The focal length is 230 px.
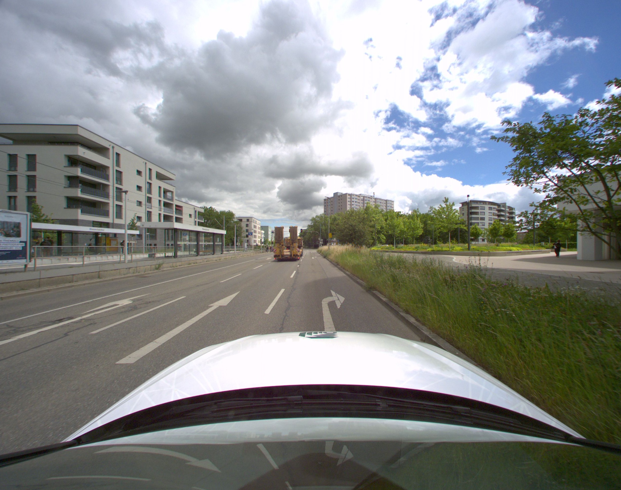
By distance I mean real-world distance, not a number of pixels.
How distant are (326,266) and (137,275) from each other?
11.6m

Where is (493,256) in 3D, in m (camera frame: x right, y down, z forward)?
(16.51, 1.20, 21.42)

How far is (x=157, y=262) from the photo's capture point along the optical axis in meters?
15.4

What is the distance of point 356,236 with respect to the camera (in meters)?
35.9

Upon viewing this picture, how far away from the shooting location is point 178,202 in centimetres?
5684

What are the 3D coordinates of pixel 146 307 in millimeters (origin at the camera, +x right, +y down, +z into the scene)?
(-4355, 1628, 6001)

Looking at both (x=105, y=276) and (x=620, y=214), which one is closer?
(x=620, y=214)

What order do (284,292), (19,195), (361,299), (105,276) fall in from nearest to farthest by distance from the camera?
(361,299) → (284,292) → (105,276) → (19,195)

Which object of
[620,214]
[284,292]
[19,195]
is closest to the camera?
[620,214]

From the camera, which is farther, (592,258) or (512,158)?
(592,258)

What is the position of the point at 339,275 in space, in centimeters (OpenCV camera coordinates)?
(125, 158, 1179)

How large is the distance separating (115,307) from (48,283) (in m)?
5.95

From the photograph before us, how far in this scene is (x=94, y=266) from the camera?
431 inches

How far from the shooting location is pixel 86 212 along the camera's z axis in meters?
33.7

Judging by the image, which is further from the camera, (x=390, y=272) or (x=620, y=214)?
(x=390, y=272)

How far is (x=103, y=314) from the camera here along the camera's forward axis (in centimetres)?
544

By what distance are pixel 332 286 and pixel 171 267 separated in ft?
45.8

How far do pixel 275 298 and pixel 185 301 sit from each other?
2527 millimetres

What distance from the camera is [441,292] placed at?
4.14 m

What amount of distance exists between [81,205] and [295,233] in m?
35.6

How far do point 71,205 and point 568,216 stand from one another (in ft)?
162

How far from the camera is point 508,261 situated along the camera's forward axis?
16.4 m

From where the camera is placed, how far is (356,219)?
33.0 m
